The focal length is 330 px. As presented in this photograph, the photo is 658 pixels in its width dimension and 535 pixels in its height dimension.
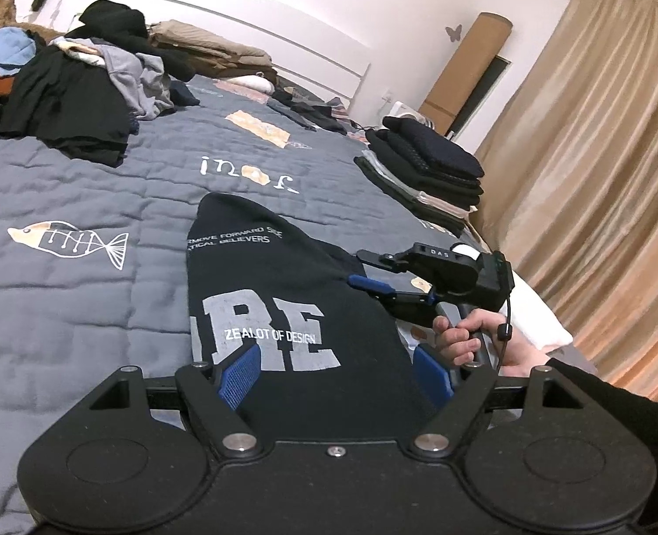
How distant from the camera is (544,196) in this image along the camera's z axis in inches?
53.17

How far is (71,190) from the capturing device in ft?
0.963

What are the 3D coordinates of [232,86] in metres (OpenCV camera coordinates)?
(-0.416, -0.778, 1.216)

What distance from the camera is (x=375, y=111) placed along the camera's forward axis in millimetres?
1998

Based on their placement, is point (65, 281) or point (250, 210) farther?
point (250, 210)

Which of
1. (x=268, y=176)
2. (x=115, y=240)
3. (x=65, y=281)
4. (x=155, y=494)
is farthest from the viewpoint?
(x=268, y=176)

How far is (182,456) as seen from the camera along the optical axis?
0.052 metres

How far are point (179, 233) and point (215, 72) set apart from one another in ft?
4.023

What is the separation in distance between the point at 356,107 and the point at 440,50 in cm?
78.9

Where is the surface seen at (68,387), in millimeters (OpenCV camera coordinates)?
(-177, 81, 159)

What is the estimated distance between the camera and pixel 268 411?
0.205m

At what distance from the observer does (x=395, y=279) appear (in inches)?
20.53

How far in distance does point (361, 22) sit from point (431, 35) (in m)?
0.545

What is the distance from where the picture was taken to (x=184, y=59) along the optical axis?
0.636 m

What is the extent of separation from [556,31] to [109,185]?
7.546ft

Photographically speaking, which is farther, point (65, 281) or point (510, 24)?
point (510, 24)

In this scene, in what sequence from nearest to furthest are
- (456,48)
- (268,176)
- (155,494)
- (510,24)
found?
(155,494) < (268,176) < (510,24) < (456,48)

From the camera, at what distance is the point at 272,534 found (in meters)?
0.037

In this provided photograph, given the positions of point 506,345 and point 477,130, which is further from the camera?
point 477,130

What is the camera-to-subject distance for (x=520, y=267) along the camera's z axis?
144.4 cm

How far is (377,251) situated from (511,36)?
211.0 cm

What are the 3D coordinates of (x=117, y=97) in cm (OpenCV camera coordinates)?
(-39.9, -31.9, 46.1)

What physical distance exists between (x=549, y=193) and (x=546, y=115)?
46.1 cm
